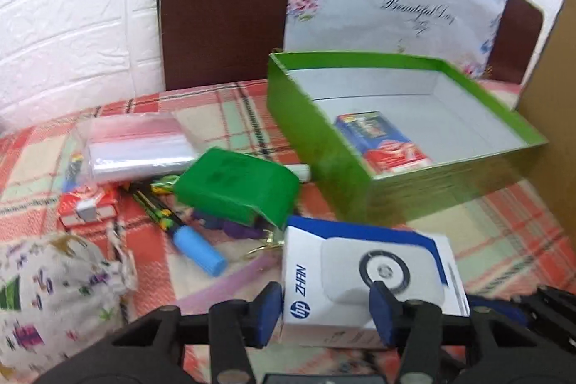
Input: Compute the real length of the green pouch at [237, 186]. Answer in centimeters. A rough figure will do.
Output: That's around 8cm.
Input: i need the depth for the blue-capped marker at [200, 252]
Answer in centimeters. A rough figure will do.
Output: 19cm from the camera.
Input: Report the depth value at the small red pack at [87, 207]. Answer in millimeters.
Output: Close to 197mm.
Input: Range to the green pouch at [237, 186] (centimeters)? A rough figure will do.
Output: Maybe 20cm.
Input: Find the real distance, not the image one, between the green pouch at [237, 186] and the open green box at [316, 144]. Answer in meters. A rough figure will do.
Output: About 0.08m.
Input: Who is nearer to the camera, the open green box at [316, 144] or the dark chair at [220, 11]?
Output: The open green box, by the look of it.
